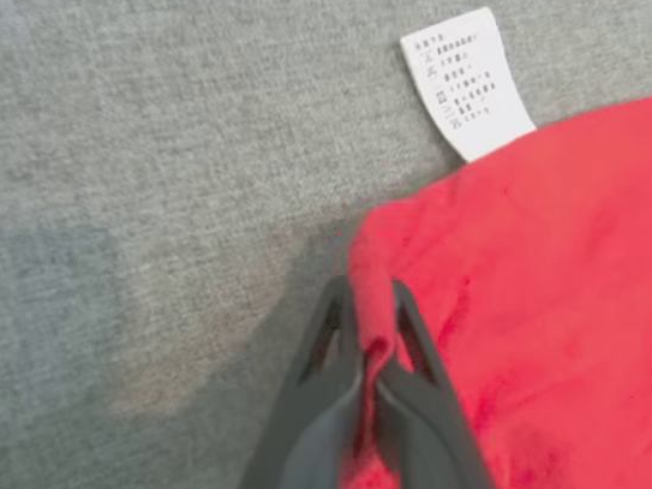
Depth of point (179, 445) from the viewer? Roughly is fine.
It's roughly 10 cm from the lens.
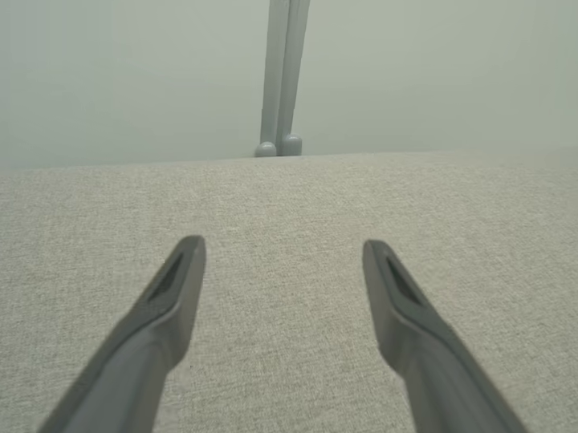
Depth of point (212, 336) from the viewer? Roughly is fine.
It's roughly 20 cm from the lens.
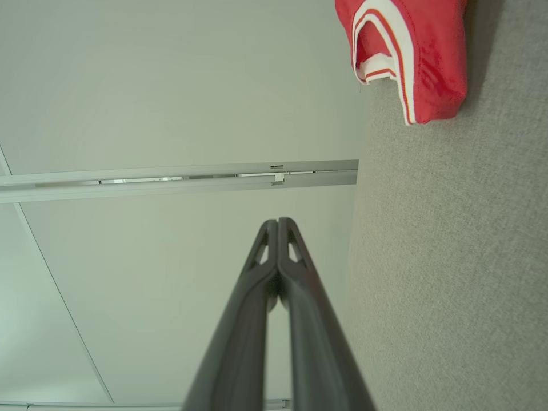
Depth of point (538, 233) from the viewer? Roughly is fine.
It's roughly 13 cm from the lens.
